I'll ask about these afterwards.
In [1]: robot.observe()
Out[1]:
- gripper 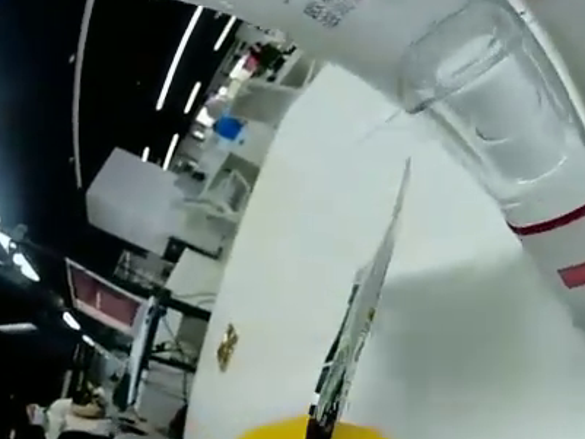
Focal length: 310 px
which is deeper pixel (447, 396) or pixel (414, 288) Pixel (414, 288)
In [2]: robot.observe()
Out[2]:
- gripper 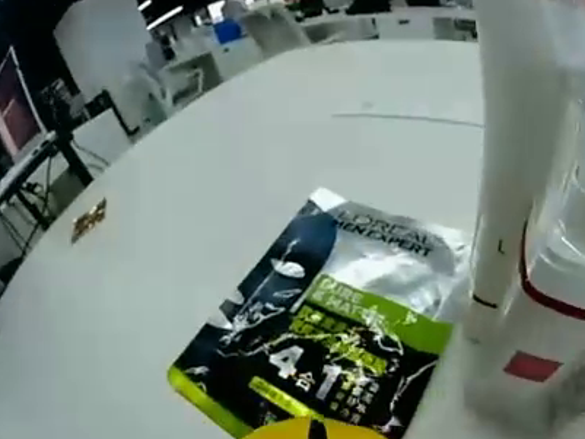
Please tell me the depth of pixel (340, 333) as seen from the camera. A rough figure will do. 13 centimetres
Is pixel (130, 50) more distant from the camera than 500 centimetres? No
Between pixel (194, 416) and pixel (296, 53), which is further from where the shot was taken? Pixel (296, 53)
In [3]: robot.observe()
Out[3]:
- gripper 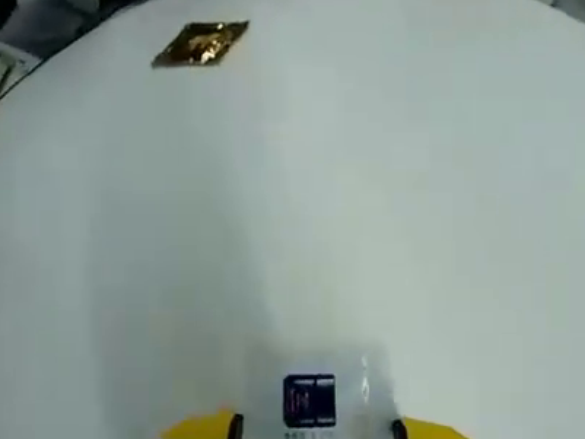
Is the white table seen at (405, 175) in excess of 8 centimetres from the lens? Yes
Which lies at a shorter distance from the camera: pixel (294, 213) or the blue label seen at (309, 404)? The blue label seen at (309, 404)
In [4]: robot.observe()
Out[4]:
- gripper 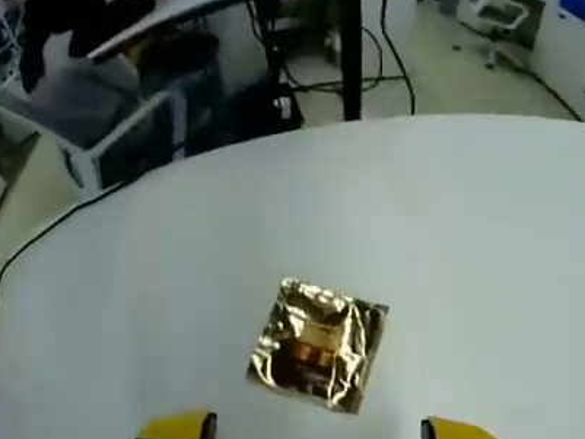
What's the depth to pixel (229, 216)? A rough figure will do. 22 centimetres
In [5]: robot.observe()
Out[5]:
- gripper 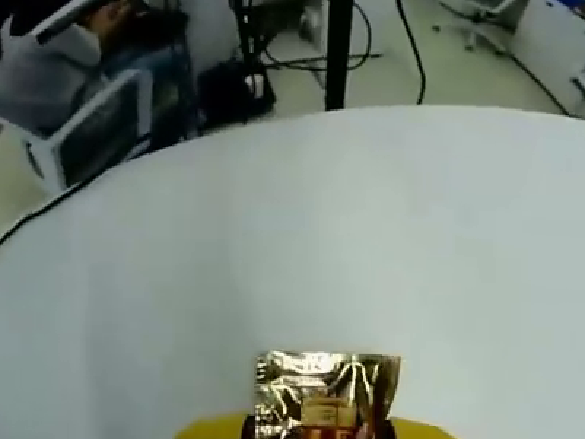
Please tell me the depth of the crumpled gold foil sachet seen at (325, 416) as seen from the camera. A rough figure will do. 11 centimetres
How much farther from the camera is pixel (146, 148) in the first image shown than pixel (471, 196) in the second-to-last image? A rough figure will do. 471 centimetres
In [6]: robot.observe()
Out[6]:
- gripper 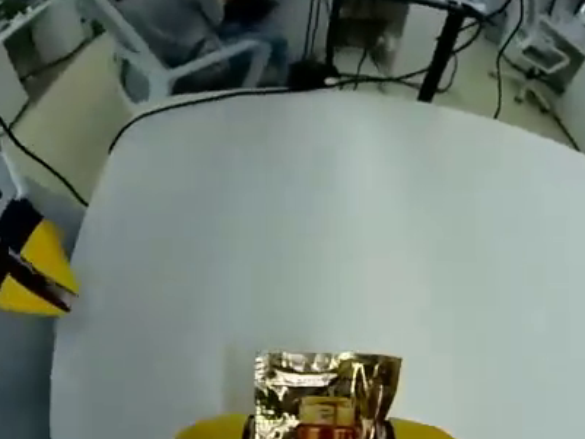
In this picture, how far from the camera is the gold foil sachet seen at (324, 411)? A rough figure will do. 11 centimetres
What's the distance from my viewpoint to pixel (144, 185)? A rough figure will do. 25 centimetres
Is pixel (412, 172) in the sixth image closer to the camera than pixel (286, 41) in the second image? Yes
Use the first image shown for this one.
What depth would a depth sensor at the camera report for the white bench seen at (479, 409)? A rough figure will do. 10 centimetres
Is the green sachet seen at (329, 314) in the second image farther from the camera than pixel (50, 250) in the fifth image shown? No
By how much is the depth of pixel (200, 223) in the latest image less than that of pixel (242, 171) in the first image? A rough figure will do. 281 centimetres
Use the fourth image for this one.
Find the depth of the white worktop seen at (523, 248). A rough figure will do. 17 centimetres
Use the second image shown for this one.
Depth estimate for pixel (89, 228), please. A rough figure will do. 35 centimetres
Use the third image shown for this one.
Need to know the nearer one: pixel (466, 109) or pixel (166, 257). Pixel (166, 257)
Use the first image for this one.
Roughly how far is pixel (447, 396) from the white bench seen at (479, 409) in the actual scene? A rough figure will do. 2 centimetres
